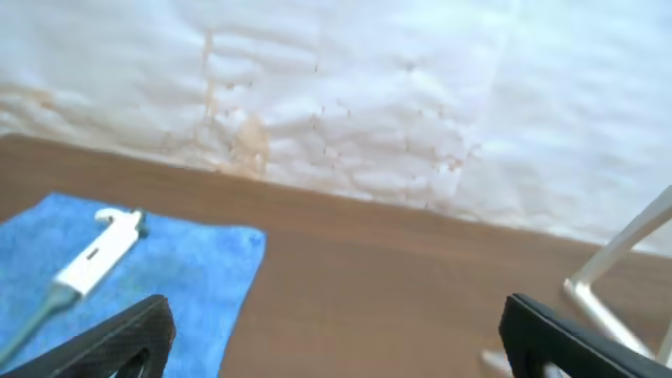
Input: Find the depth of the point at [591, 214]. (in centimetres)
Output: 66.6
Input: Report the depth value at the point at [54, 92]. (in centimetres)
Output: 58.2
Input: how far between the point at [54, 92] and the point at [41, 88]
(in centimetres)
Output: 2.0
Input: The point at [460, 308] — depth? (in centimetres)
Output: 42.5
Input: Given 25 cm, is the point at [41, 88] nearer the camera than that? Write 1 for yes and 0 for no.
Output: 0
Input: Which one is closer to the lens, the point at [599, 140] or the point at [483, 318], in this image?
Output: point at [483, 318]
